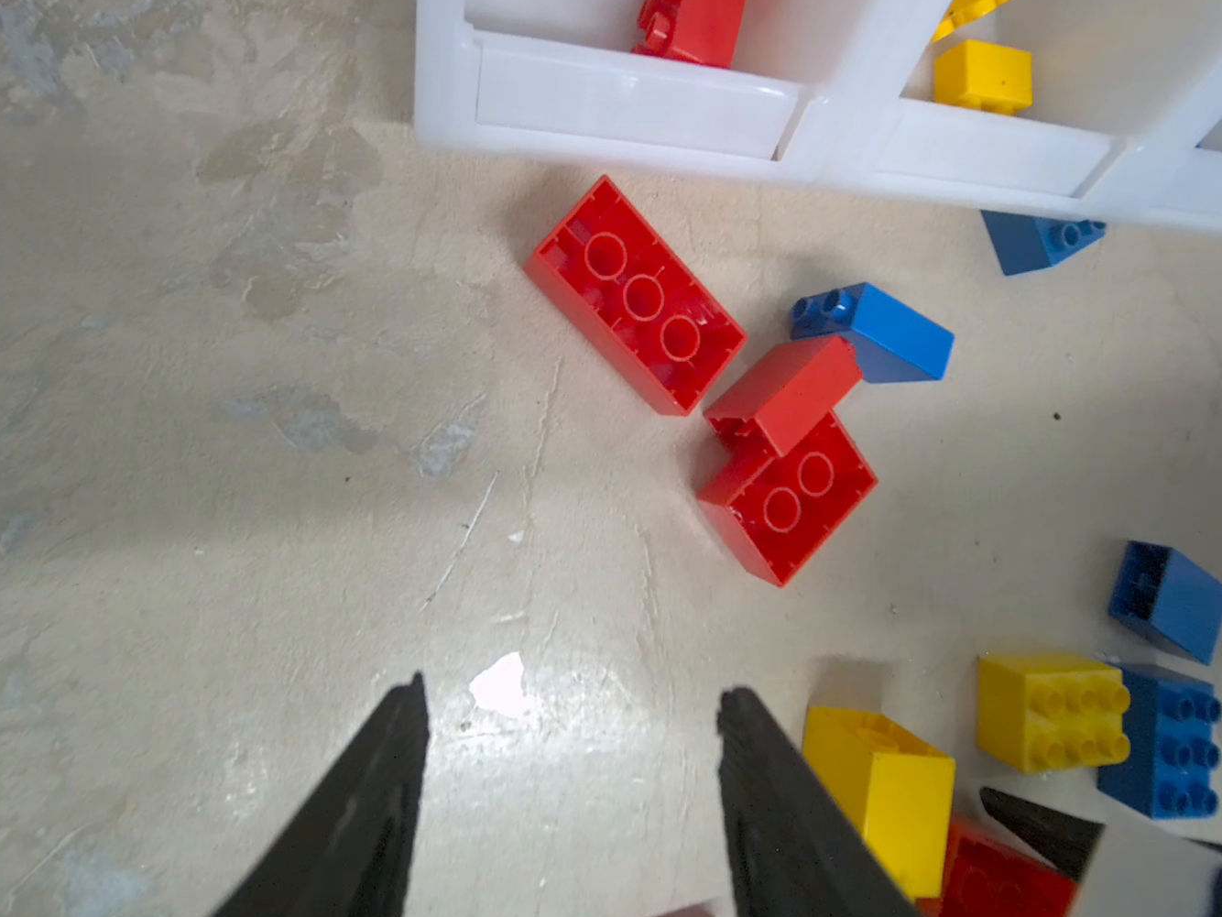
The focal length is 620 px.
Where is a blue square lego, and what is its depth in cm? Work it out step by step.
Position in the image: (1171, 604)
Endpoints: (1155, 645), (1185, 556)
Span in pixels = sqrt((1185 - 1155)^2 + (645 - 556)^2) = 94 px
Real span ≈ 3.5 cm
Depth = focal length * real span / span in pixels = 620 * 3.5 / 94 = 23.1 cm
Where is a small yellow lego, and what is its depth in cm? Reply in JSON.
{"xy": [884, 771], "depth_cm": 18.5}
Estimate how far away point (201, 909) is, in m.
0.16
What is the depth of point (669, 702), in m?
0.20
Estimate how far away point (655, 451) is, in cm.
20.5
